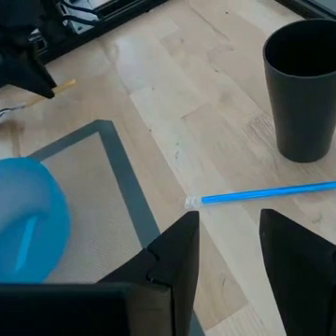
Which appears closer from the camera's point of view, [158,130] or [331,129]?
[331,129]

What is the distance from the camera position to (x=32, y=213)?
403 millimetres

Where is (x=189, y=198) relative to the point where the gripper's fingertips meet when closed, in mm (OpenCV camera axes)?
(3, 16, 238)

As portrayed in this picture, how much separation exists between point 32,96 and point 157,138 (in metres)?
0.283

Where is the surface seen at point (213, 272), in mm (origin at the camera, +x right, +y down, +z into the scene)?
(45, 101, 291)

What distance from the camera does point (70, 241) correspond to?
36.5 centimetres

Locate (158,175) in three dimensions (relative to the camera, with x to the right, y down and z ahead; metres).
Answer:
(-0.010, 0.010, 0.377)

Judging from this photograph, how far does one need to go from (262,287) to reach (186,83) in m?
0.308

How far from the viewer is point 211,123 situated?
39.6 centimetres

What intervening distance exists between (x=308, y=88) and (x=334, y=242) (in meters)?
0.145

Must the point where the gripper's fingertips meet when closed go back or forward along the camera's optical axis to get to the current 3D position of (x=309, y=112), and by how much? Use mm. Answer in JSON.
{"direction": "forward", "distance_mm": 143}

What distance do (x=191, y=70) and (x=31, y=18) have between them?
226 mm

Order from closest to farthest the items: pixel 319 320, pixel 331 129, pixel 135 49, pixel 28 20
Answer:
pixel 319 320 < pixel 331 129 < pixel 28 20 < pixel 135 49

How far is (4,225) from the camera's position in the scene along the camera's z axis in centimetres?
40.3

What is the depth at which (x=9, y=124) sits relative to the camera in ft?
1.769

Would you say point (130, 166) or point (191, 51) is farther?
point (191, 51)

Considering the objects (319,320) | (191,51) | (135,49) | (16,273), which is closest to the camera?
(319,320)

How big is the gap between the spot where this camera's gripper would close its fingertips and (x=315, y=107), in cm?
18.6

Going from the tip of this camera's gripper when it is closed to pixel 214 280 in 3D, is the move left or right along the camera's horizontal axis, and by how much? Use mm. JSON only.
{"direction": "right", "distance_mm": 24}

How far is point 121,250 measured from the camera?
0.337 metres

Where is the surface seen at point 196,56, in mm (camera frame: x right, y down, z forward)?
(47, -180, 485)

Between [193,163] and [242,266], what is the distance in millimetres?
138

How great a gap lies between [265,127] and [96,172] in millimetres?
227

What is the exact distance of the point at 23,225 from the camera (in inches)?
15.73

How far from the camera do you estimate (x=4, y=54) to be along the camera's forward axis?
0.414m

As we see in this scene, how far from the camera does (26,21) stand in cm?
41.6

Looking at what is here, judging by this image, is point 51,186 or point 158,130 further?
point 158,130
